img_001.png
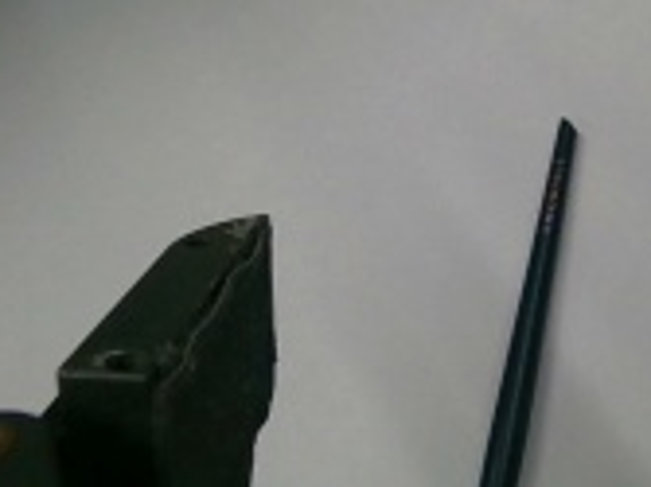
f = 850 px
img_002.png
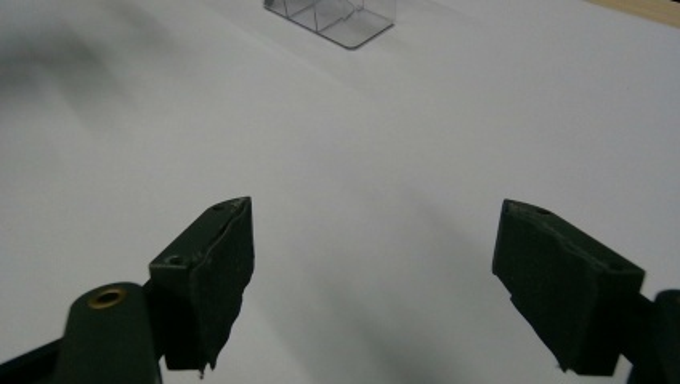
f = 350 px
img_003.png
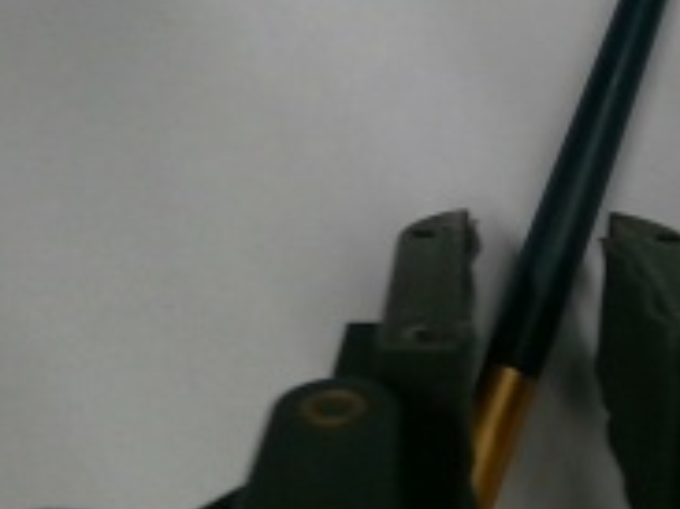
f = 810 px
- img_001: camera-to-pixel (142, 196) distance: 25.1 cm.
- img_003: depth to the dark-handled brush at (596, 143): 11.4 cm.
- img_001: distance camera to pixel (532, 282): 19.6 cm.
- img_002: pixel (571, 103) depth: 23.8 cm.
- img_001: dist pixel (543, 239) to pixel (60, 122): 15.9 cm.
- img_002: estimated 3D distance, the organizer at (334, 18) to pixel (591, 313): 31.1 cm.
